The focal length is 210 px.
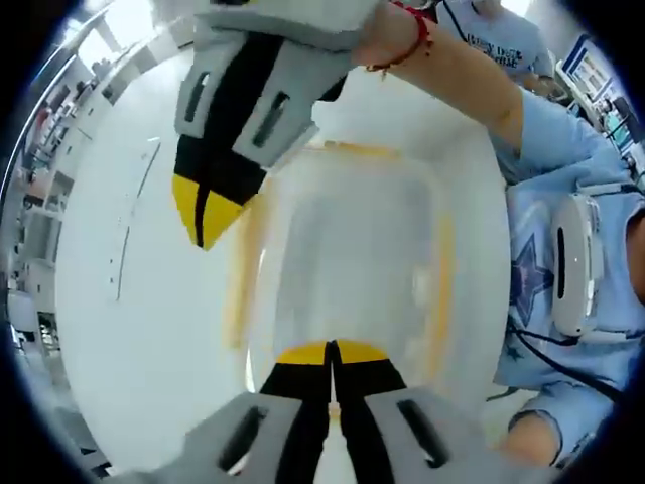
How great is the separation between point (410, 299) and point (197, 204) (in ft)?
0.64

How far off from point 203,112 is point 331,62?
0.210 feet

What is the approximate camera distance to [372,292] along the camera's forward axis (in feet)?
0.64

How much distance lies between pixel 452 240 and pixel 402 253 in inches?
2.41

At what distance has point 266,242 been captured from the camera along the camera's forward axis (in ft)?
0.69

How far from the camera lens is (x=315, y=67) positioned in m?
0.07

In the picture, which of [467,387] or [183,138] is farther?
[467,387]

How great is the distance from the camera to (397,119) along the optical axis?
0.24m

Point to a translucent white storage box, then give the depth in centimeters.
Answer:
[353, 252], 20.3 centimeters

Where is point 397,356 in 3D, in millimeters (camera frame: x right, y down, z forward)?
(68, 113, 179)

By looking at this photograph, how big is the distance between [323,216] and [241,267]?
9.9cm

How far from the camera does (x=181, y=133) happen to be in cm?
8.1

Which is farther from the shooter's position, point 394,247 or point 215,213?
point 394,247

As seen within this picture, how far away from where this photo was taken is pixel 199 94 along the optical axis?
0.232 ft

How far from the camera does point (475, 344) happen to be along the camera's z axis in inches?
6.86

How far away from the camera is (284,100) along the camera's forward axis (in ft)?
0.25

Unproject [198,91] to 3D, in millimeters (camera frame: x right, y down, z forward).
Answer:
(-64, -73, 70)

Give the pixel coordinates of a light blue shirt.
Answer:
[530,214]

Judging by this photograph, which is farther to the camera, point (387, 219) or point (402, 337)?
point (387, 219)
